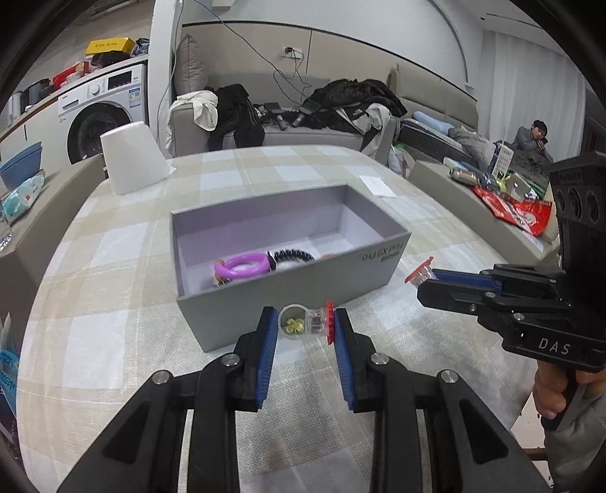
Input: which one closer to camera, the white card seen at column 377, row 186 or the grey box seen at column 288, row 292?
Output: the grey box
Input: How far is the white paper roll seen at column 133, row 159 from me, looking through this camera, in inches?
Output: I'd estimate 11.7 in.
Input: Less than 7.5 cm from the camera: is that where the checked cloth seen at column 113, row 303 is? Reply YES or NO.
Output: NO.
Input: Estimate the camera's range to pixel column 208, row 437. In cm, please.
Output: Estimated at 4.4 cm.
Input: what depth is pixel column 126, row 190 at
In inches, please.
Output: Somewhere near 12.6 in.
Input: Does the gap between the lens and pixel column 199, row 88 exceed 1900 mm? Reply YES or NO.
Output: NO.
